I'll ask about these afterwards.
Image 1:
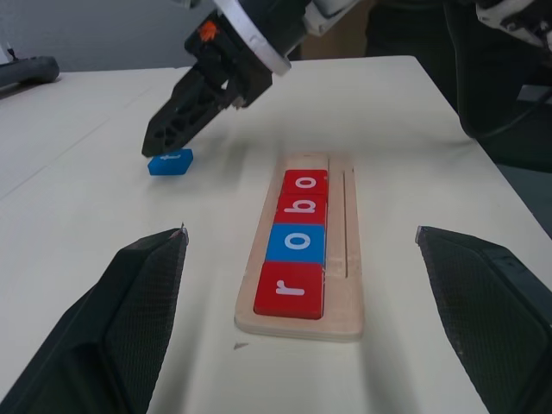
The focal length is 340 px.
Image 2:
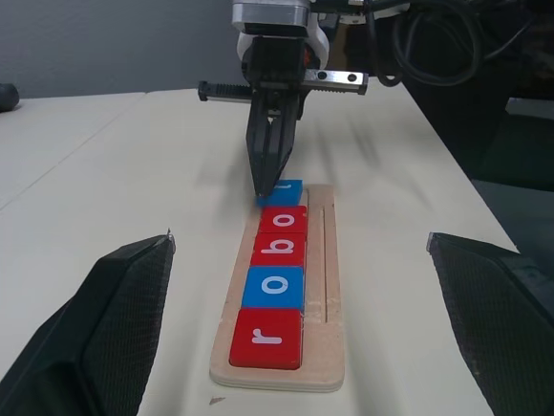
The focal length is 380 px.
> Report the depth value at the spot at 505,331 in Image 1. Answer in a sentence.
The depth of the spot at 505,331 in Image 1 is 2.6 inches.
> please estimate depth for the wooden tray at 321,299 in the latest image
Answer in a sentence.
The z-distance from the camera to the wooden tray at 321,299 in the latest image is 8.1 inches.
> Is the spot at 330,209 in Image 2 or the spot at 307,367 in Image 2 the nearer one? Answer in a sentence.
The nearer to the camera, of the spot at 330,209 in Image 2 and the spot at 307,367 in Image 2, is the spot at 307,367 in Image 2.
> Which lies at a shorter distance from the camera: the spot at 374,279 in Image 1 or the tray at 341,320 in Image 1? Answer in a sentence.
When the spot at 374,279 in Image 1 and the tray at 341,320 in Image 1 are compared by distance to the camera, the closer is the tray at 341,320 in Image 1.
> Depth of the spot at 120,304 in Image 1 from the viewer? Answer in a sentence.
The camera sees the spot at 120,304 in Image 1 at a depth of 2.5 inches.
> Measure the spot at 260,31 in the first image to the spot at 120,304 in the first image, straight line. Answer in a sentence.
The 3D distance between the spot at 260,31 in the first image and the spot at 120,304 in the first image comes to 7.9 inches.
